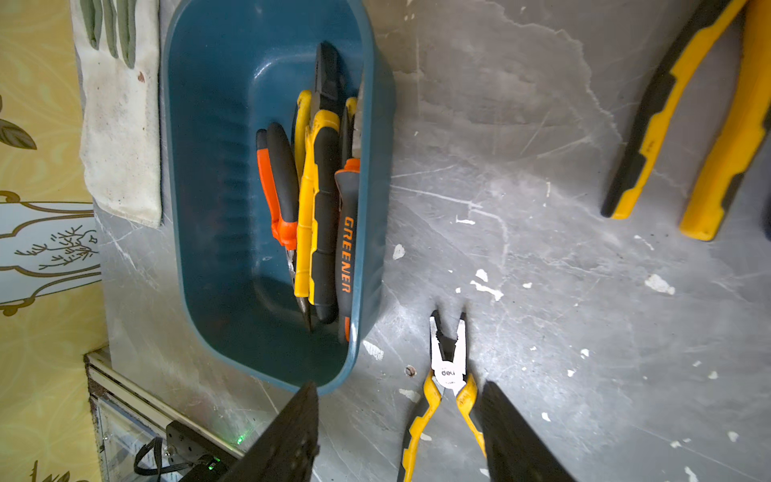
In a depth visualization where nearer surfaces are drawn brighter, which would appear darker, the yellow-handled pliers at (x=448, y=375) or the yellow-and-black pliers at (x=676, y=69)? the yellow-handled pliers
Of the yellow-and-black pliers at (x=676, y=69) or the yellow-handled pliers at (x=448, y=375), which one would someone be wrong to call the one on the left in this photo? the yellow-and-black pliers
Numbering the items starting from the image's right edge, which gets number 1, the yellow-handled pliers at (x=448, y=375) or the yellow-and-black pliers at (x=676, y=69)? the yellow-and-black pliers
